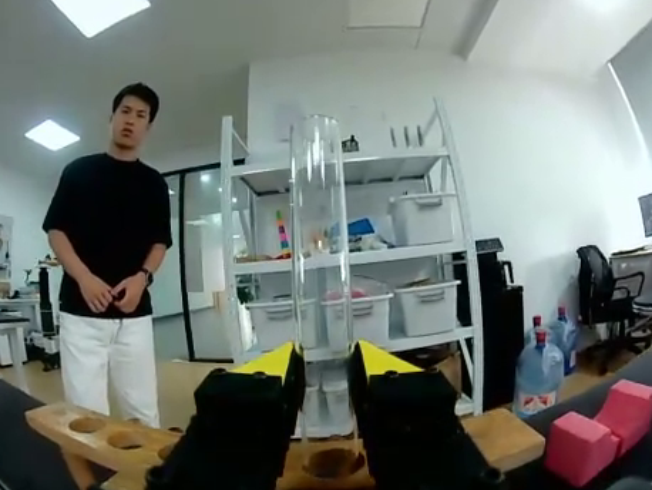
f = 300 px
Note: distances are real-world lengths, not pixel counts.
Give me the direct distance from the spot at (x=417, y=4) to the spot at (x=349, y=98). Reply in plain English. -> The spot at (x=417, y=4) and the spot at (x=349, y=98) sit about 0.85m from each other.
Looking at this photo, what's the depth of the spot at (x=413, y=79)? Reply in plain English. -> The camera sees the spot at (x=413, y=79) at a depth of 1.88m.
Could you estimate how far the spot at (x=349, y=98) is from the camera? Reply in plain English. -> In this image, the depth of the spot at (x=349, y=98) is roughly 1.91m.
Please tell me the depth of the spot at (x=276, y=40) as seen from the camera. Reply in plain English. -> The range from the camera to the spot at (x=276, y=40) is 1.78m.
Work out whether the spot at (x=386, y=301) or the spot at (x=470, y=66) is the more distant one. Reply in plain English. -> Comparing the spot at (x=386, y=301) with the spot at (x=470, y=66), the object at greater depth is the spot at (x=470, y=66).
Can you tell if the spot at (x=291, y=98) is more than 3.2m away from the camera? -> no
I'd like to know the distance between the spot at (x=470, y=66) and the spot at (x=291, y=98). Reply in plain English. -> The real-world distance between the spot at (x=470, y=66) and the spot at (x=291, y=98) is approximately 1.43m.
Please report the distance between the lens and the spot at (x=417, y=4). Reply in plain English. -> Looking through the camera, the spot at (x=417, y=4) is about 1.43m away.
